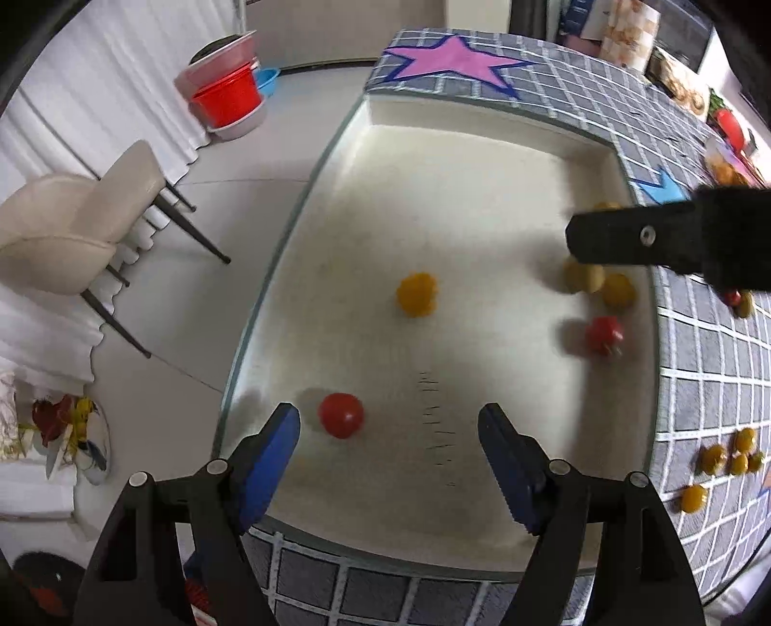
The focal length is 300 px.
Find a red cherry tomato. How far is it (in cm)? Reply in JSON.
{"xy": [341, 411], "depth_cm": 12.7}
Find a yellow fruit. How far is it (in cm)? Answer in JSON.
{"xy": [619, 294], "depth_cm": 13.6}
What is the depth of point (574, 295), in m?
0.152
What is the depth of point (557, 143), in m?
0.179
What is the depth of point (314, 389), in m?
0.149
